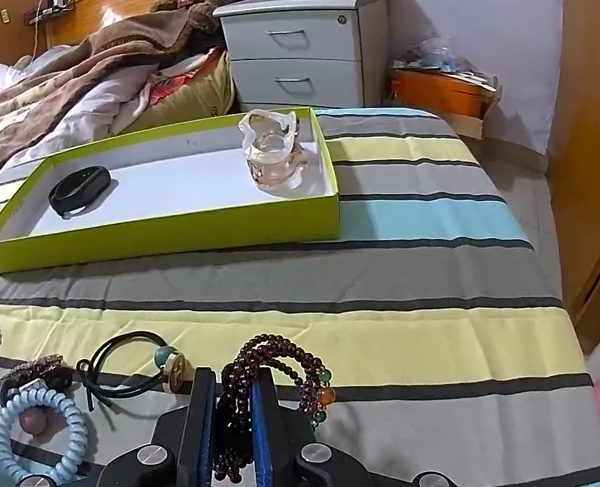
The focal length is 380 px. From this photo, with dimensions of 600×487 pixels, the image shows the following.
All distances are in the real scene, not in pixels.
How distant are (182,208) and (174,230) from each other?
0.184ft

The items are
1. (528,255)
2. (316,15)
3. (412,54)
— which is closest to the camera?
(528,255)

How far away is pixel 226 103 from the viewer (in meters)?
1.067

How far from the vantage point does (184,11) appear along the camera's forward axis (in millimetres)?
1063

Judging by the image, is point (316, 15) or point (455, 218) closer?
point (455, 218)

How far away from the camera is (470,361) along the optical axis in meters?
0.171

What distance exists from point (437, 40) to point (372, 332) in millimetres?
1277

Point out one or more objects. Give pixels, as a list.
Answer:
- dark-red beaded bracelet [274, 365]

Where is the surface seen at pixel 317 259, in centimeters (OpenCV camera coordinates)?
(1.1, 0.9, 23.3)

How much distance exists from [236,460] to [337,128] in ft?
1.077

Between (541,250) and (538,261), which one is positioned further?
(541,250)

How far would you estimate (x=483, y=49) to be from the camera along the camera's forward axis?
43.08 inches

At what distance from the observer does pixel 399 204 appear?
27.1 centimetres

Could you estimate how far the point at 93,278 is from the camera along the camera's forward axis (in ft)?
0.763

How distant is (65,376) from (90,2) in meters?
2.055

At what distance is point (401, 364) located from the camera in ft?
0.571

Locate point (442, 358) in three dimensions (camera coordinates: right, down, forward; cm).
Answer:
(7.2, 5.4, 17.4)

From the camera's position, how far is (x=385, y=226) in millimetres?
253
